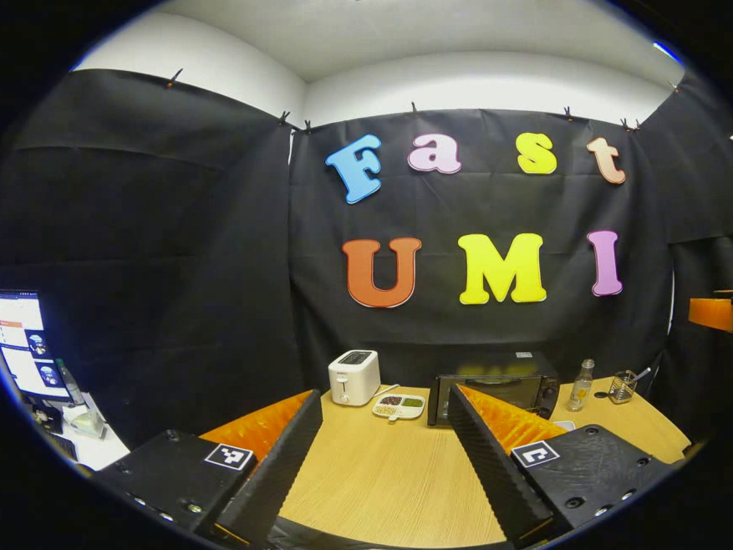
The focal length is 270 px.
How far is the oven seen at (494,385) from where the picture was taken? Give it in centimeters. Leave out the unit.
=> 52.3
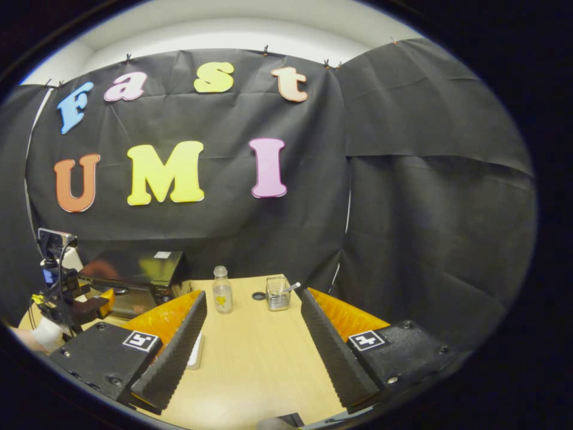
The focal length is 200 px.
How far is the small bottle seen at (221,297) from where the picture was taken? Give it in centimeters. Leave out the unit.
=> 50.8
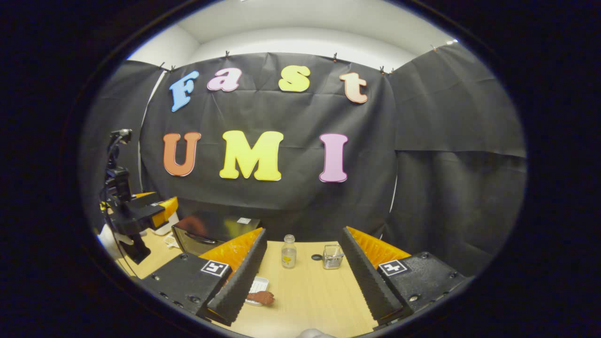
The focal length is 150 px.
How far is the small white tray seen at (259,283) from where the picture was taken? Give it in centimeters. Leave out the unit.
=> 38.9
